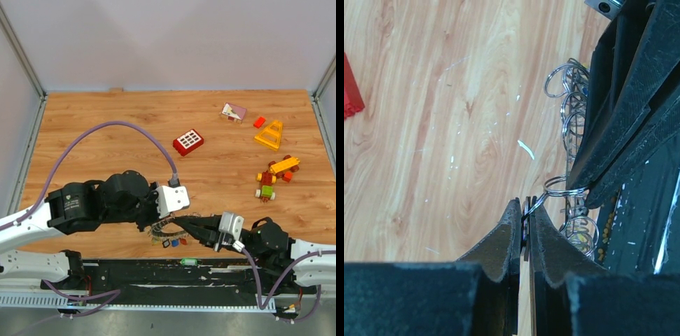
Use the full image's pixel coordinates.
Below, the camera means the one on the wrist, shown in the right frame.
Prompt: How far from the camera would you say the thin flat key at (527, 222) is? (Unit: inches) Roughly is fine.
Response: 5

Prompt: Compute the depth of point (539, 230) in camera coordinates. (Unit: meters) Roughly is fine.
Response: 0.10

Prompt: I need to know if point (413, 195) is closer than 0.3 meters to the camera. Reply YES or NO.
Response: NO.

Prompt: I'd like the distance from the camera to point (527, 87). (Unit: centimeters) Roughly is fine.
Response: 41

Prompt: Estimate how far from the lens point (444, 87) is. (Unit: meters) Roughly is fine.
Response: 0.44

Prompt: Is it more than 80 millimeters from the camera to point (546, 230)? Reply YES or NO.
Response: YES.

